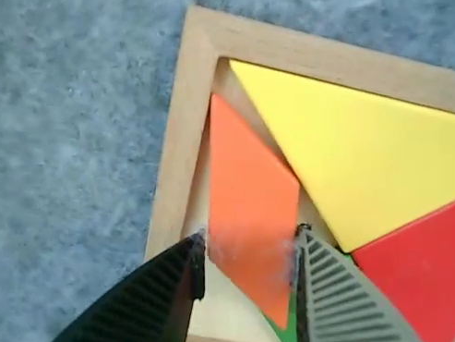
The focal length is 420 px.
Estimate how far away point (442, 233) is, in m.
0.127
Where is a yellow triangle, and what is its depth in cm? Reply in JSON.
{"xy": [379, 164], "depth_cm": 11.7}
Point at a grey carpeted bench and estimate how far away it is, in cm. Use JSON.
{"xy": [37, 120], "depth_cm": 12.2}
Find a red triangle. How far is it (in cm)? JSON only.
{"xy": [434, 268], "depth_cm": 13.3}
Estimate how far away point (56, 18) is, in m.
0.110
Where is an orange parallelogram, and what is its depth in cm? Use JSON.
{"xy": [254, 193], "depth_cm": 11.9}
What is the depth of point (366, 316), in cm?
8.7
